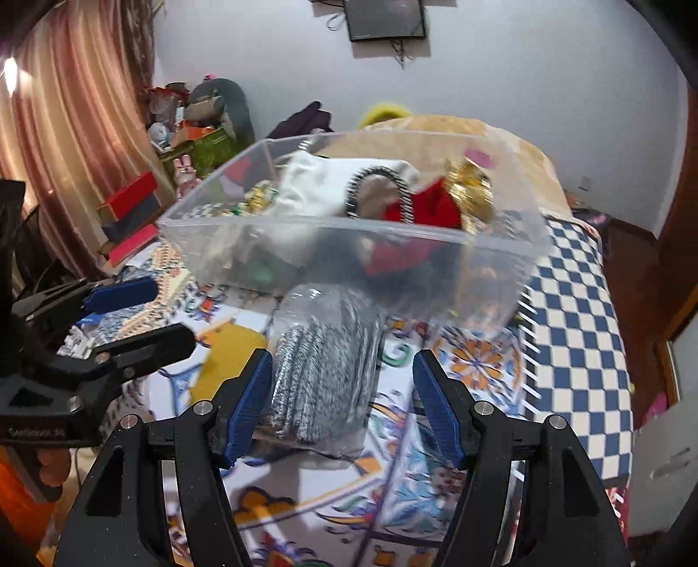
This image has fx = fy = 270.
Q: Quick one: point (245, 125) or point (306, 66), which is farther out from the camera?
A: point (245, 125)
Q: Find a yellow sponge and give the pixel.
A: (227, 362)
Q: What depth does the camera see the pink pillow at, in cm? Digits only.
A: can't see any pink pillow
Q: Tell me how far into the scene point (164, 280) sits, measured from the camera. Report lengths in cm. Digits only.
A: 25.6
